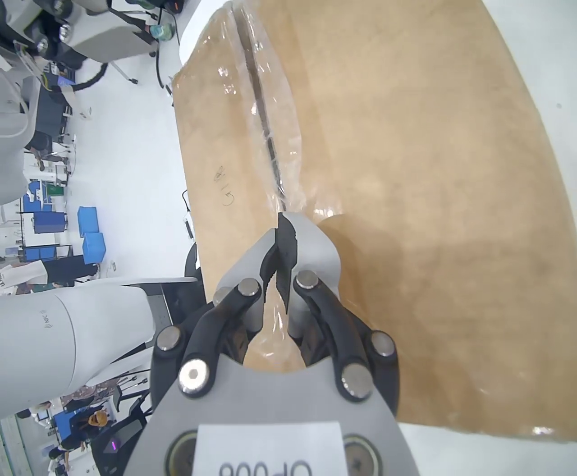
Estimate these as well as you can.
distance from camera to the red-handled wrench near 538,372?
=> I can't see the red-handled wrench here.
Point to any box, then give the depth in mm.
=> 405,180, 97 mm
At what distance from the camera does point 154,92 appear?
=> Approximately 1844 mm.
